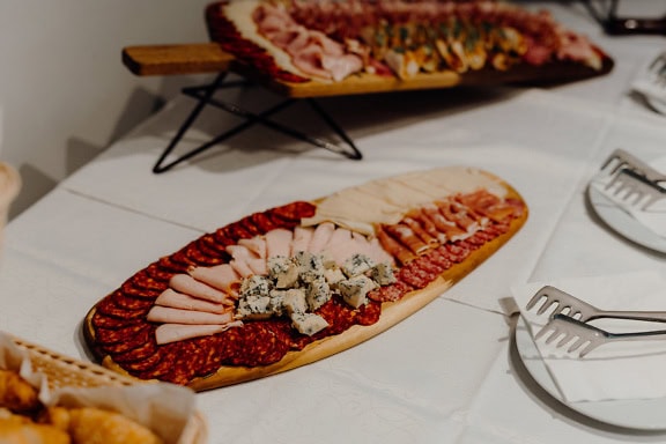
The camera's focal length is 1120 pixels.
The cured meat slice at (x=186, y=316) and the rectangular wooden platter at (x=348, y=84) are 0.41 m apart.
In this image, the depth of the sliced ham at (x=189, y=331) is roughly 1.09 m.
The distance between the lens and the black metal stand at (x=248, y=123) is 1.45 m.
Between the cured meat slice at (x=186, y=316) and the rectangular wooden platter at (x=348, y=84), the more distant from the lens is the rectangular wooden platter.
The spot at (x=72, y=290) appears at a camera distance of 1.19 m.
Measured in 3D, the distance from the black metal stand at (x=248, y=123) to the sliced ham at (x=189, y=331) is 0.42 m.
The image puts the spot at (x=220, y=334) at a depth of 1.10 m.
